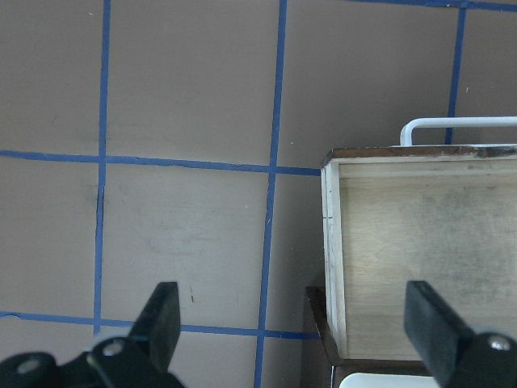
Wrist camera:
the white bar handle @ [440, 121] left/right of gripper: right
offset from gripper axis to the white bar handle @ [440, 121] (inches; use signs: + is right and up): 6.5, 2.5
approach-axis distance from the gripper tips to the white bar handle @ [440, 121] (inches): 10.0
